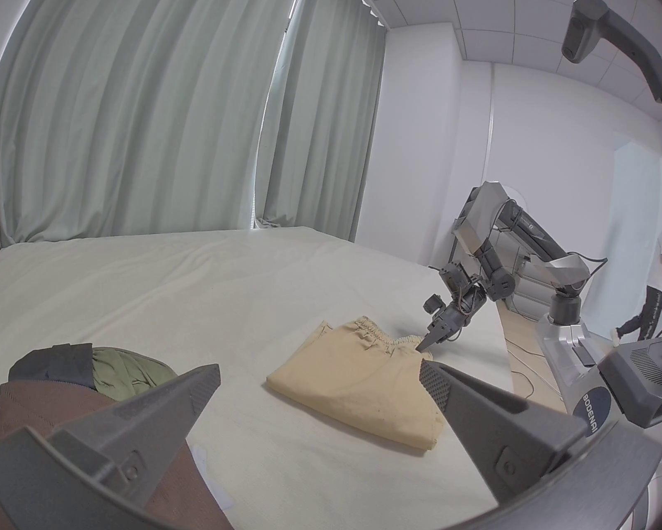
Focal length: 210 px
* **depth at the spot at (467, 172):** 226 centimetres
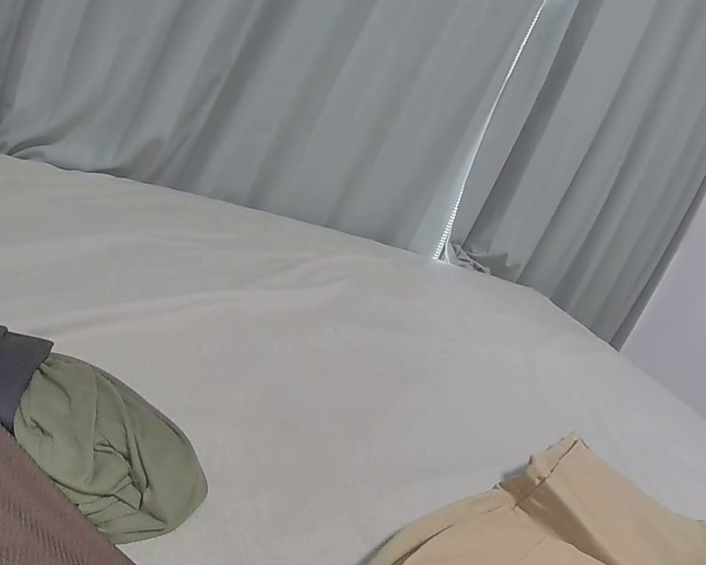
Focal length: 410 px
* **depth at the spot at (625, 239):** 166 centimetres
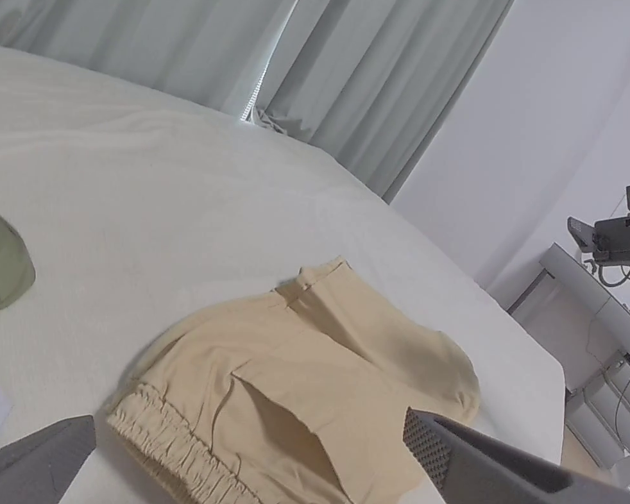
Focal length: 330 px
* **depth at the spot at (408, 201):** 228 centimetres
